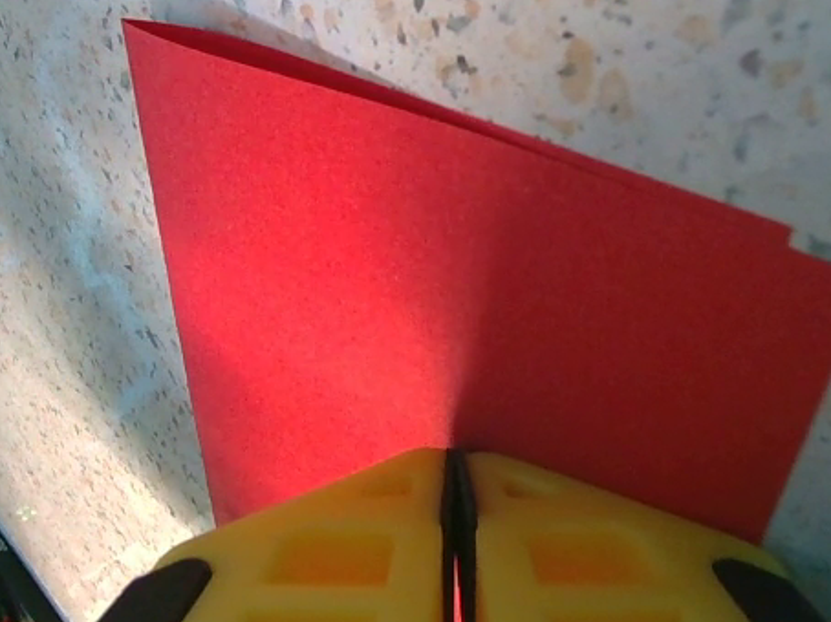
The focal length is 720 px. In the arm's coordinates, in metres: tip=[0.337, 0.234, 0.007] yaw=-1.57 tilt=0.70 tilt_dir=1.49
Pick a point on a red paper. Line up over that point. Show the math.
Red paper: at (403, 275)
Where the gripper would land: (465, 478)
Gap right in the picture ≈ -0.007 m
Gap up in the picture ≈ 0.029 m
Picture right, in the arm's axes = (cos(yaw), sin(yaw)) = (cos(-1.57), sin(-1.57)) = (0.001, -1.000)
Picture up, in the arm's axes = (-sin(yaw), cos(yaw)) = (1.000, 0.001)
Move = gap right × picture right + gap up × picture up = -0.007 × (0.001, -1.000) + 0.029 × (1.000, 0.001) = (0.029, 0.007) m
New position = tip + move = (0.337, 0.234) + (0.029, 0.007) = (0.366, 0.241) m
Length of the move = √(0.029² + 0.007²) = 0.030 m
Lined up to begin with (within 0.02 m)? 0.030 ≥ 0.02, so no
